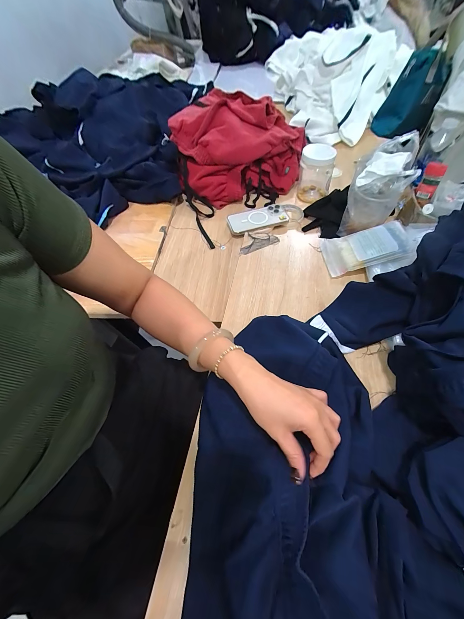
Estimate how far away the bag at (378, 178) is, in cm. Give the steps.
Edges: (412, 132), (341, 236)
True span ~ 28.3 cm
Span in pixels = sqrt((412 - 341)**2 + (236 - 132)**2) = 126 px
Focal length ~ 230 px
Distance = focal length * true span / span in pixels = 230 * 28.3 / 126 = 51.7 cm
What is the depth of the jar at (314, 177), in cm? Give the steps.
Edges: (320, 143), (310, 203)
True span ~ 18.1 cm
Span in pixels = sqrt((320 - 310)**2 + (203 - 143)**2) = 61 px
Distance = focal length * true span / span in pixels = 230 * 18.1 / 61 = 68.2 cm
